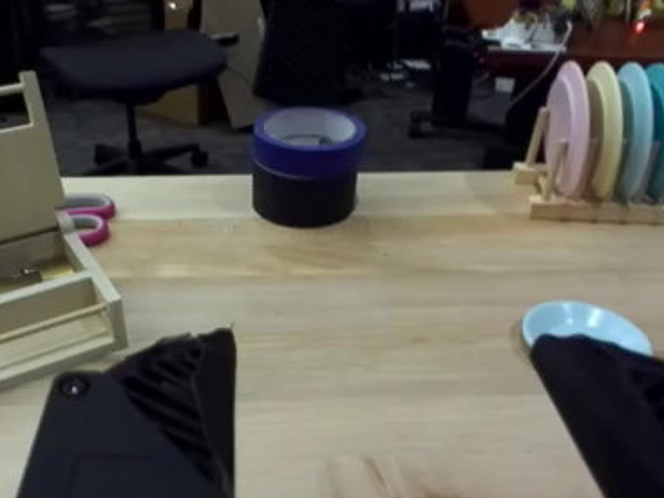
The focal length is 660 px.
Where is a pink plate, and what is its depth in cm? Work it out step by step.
Location: (570, 91)
Opposite edges: (561, 192), (574, 62)
Span in the image = sqrt((574 - 561)^2 + (192 - 62)^2) = 131 px
True span: about 10.7 cm
Distance from the camera = focal length * true span / span in the image = 660 * 10.7 / 131 = 53.9 cm
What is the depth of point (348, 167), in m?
0.556
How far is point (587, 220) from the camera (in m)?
0.582
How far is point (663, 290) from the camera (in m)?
0.500
